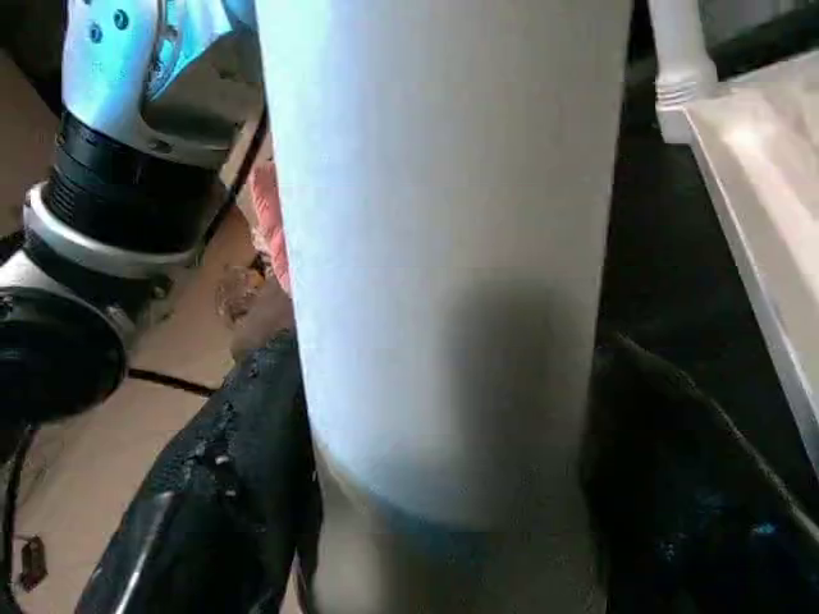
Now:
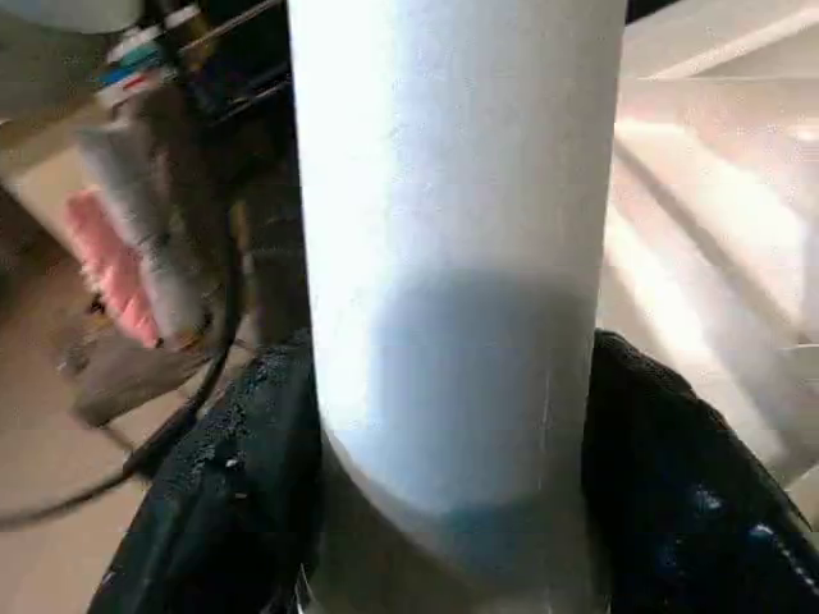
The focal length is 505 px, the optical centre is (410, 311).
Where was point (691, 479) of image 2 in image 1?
on the gripper
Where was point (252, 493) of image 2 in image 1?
on the gripper
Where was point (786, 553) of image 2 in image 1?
on the gripper
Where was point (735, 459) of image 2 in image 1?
on the gripper
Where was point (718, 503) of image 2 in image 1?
on the gripper
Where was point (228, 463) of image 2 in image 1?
on the gripper
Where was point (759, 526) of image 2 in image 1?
on the gripper
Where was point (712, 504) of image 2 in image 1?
on the gripper
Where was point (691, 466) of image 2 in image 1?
on the gripper
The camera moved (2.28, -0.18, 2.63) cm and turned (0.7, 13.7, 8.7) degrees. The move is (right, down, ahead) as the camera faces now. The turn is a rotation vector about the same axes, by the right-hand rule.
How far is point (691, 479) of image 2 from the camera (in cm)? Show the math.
Same point in image 1: it moves with the camera, so can't triangulate
Estimated depth ≈ 6.2 cm
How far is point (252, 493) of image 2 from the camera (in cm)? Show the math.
Same point in image 1: it moves with the camera, so can't triangulate
Estimated depth ≈ 6.2 cm
